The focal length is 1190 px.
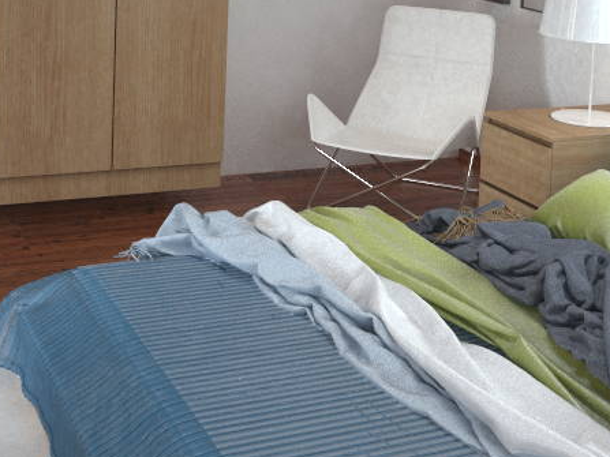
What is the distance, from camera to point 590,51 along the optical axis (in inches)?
188

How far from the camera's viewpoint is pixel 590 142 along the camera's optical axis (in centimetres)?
410

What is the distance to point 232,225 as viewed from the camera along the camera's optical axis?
339 cm

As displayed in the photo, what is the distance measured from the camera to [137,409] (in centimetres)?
261

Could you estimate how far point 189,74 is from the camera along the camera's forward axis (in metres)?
4.55

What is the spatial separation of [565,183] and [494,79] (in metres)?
1.47

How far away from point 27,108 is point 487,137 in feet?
5.49

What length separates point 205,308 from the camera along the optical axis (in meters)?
3.07

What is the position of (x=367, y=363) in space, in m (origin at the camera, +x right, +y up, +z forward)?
(0.14, -0.29, 2.76)

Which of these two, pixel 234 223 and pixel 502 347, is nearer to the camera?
pixel 502 347

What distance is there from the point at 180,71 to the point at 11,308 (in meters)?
1.51

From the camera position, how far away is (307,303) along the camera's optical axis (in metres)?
3.01

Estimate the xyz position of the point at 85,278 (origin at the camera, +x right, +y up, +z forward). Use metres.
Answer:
(-0.57, -0.12, 3.26)

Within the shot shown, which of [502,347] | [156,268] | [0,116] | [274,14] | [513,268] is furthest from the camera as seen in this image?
[274,14]

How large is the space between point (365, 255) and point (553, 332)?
0.65 metres

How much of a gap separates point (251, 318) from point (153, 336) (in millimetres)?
253

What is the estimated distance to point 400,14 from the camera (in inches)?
199

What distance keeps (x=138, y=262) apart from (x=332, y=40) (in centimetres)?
230

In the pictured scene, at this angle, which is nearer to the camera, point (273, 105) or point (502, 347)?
point (502, 347)

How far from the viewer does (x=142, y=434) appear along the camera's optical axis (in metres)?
2.54

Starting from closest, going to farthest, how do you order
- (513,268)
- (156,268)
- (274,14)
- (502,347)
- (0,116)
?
(502,347) < (513,268) < (156,268) < (0,116) < (274,14)

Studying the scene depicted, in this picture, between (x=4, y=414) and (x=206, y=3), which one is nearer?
(x=4, y=414)

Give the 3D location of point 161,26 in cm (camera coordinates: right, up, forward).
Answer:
(-54, 75, 445)
